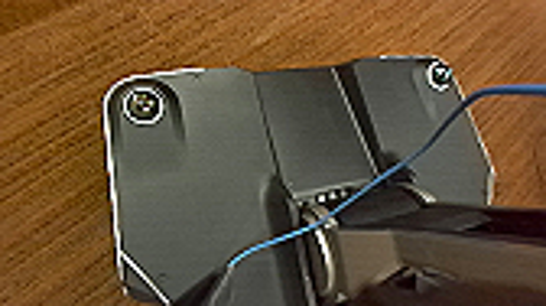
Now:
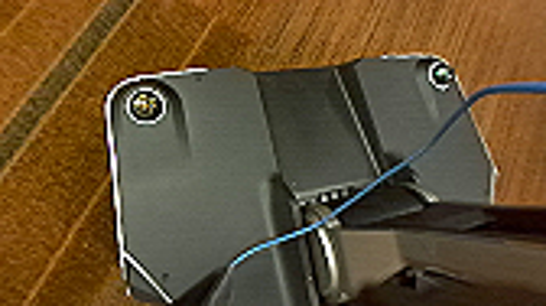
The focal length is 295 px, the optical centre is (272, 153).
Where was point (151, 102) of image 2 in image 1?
moved
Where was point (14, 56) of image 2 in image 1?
out of view
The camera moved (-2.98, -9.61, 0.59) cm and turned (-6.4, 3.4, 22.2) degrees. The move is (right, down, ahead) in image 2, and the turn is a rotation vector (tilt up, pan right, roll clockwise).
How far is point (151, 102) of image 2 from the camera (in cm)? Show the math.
Match in image 1: it moved, so can't triangulate
Estimated depth: about 41.6 cm
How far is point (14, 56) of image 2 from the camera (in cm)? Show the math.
Match in image 1: out of view, so can't triangulate
Estimated depth: about 64.4 cm
